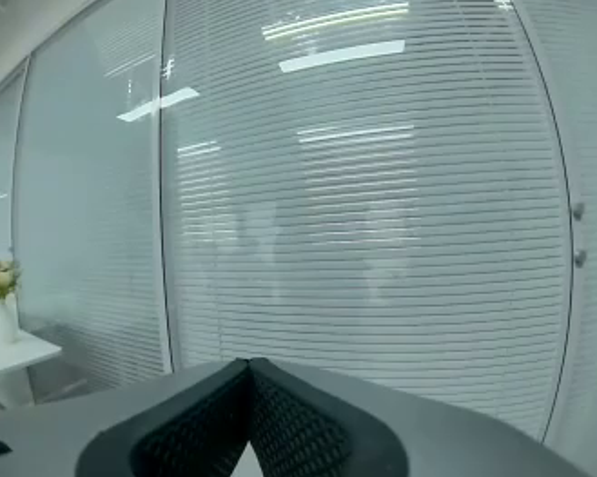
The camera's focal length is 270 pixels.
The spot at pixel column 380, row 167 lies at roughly 0.578 m from the camera.
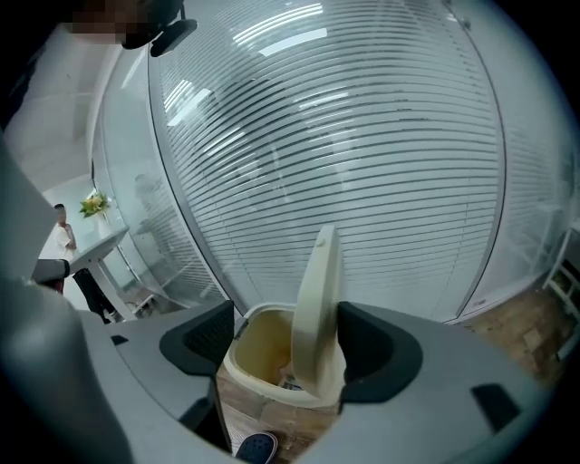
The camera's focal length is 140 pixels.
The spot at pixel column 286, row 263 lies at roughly 0.428 m from the camera.
